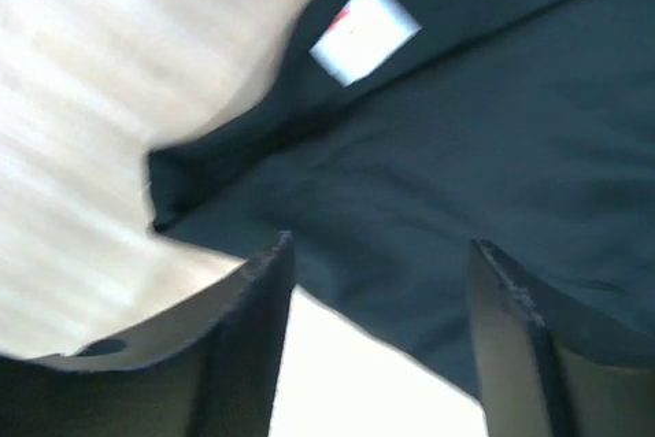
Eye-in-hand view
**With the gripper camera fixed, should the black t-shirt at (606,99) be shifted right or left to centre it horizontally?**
left

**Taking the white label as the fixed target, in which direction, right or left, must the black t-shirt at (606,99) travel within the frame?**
left

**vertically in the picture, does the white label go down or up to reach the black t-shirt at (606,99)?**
down

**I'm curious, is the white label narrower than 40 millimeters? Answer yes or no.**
yes

